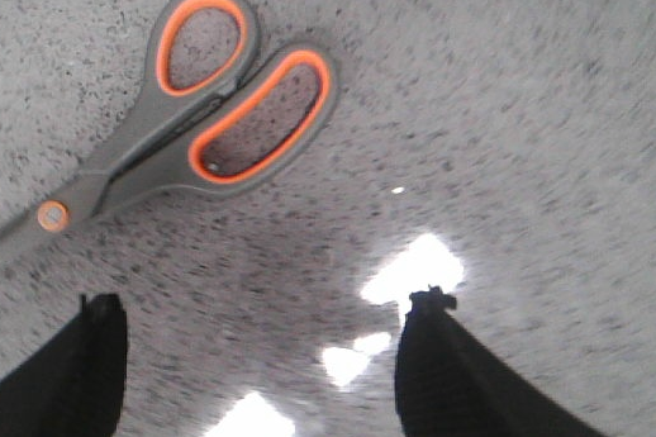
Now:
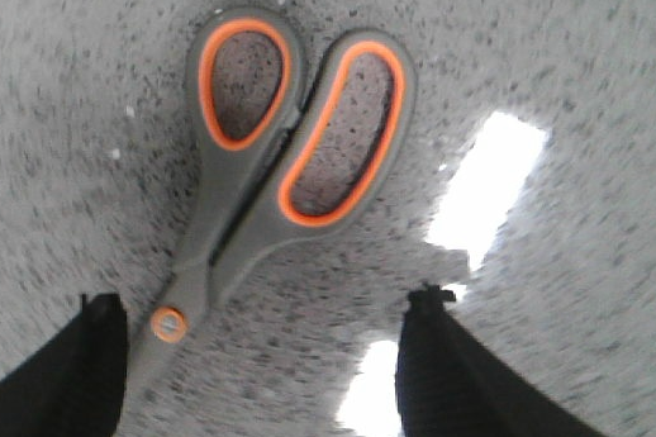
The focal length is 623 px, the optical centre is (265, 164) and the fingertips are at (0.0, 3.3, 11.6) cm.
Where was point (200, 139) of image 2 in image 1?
[146, 77]
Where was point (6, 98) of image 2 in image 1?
out of view
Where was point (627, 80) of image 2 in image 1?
[499, 164]
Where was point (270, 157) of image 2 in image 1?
[197, 115]
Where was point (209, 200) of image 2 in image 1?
[132, 128]
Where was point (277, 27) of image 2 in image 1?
[245, 15]
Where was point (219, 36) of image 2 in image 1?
[196, 1]
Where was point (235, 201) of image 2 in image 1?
[153, 137]
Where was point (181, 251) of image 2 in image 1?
[91, 160]
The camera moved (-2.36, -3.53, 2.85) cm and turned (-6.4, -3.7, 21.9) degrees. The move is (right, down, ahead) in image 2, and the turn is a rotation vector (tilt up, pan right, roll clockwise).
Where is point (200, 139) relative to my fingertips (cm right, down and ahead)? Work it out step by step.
Same point in image 1: (146, 77)
Lens distortion: small
With the camera's turn undone = (146, 77) rotated by (6.4, 3.7, -21.9) degrees = (148, 52)
Shift in y = 52 - 139 = -87 px
Pixels from centre = 52 - 164 = -112 px
Depth = (focal length * move down - pixels from centre * move ahead) / shift = (623 * (-3.53) - (-112) * 2.85) / (-87) = (-2199.19 - (-319.2)) / (-87) = -1879.99 / (-87) = 21.6 cm
Right of the camera = (x - centre x) * depth / focal length = (200 - 265) * 21.6 / 623 = -2.3 cm
Down from the camera = (y - centre y) * depth / focal length = (139 - 164) * 21.6 / 623 = -0.9 cm
From the fingertips = (right, down, depth) - fingertips = (-2.3, -0.9, 21.6) - (0.0, 3.3, 11.6) = (-2.3, -4.2, 10.0) cm
Between the fingers? no
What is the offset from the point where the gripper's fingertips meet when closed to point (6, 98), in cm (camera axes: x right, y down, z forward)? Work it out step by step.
Same point in image 1: out of view, so can't triangulate
Depth by eye ≈ 22.9 cm
Right of the camera = (x - centre x) * depth / focal length = (6 - 265) * 22.9 / 623 = -9.5 cm
Down from the camera = (y - centre y) * depth / focal length = (98 - 164) * 22.9 / 623 = -2.4 cm
From the fingertips = (right, down, depth) - fingertips = (-9.5, -2.4, 22.9) - (0.0, 3.3, 11.6) = (-9.5, -5.7, 11.3) cm
Between the fingers? no
